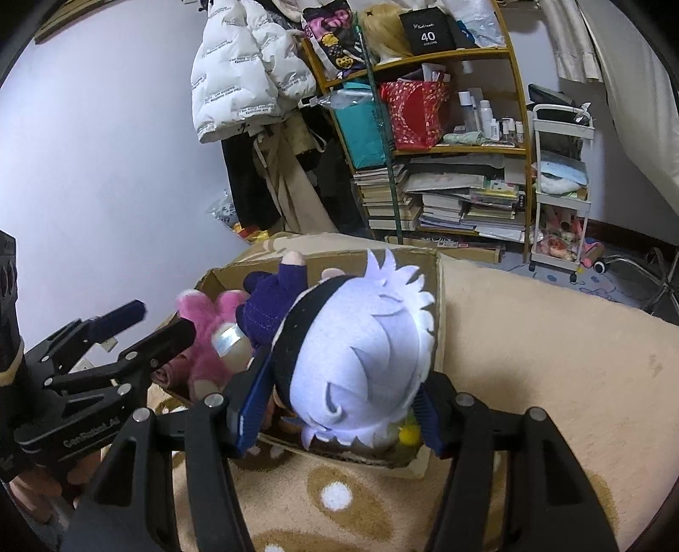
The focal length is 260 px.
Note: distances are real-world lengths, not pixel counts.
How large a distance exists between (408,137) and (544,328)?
772mm

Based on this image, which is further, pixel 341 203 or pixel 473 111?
pixel 341 203

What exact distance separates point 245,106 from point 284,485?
2.888 ft

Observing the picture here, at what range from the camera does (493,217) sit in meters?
0.799

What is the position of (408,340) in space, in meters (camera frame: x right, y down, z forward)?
(0.024, 0.020, 0.086)

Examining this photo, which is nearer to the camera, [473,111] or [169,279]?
[473,111]

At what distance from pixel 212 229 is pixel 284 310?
122.4 centimetres

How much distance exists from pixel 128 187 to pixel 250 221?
617 millimetres

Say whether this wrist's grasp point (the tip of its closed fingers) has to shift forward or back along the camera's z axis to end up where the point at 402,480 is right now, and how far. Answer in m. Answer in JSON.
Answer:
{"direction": "forward", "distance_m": 0.028}

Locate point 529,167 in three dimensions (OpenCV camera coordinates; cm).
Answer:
(57.8, -34.5, 57.9)

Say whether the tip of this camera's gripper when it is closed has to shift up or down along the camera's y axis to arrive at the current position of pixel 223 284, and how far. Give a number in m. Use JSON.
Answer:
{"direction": "up", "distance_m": 0.034}

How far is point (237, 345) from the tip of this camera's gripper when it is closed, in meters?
0.092

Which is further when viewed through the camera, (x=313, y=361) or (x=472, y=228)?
(x=472, y=228)

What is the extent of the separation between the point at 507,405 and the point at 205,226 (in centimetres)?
129.9

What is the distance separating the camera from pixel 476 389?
19.3cm

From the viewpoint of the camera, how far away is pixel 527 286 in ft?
0.835

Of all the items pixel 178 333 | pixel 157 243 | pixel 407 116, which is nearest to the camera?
pixel 178 333

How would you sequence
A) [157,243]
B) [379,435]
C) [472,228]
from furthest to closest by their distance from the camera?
1. [157,243]
2. [472,228]
3. [379,435]

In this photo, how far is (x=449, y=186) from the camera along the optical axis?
816 mm

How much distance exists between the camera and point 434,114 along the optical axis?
674 mm

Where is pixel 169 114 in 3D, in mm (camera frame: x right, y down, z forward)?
(-786, -783, 841)

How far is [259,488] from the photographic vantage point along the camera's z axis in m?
0.179

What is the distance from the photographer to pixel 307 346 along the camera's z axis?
90mm

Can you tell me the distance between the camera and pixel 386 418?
8.4 centimetres

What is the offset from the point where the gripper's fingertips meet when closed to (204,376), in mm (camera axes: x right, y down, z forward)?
(-97, 31, 31)

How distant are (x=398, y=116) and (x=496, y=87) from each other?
16.38 inches

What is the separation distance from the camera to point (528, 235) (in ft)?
2.351
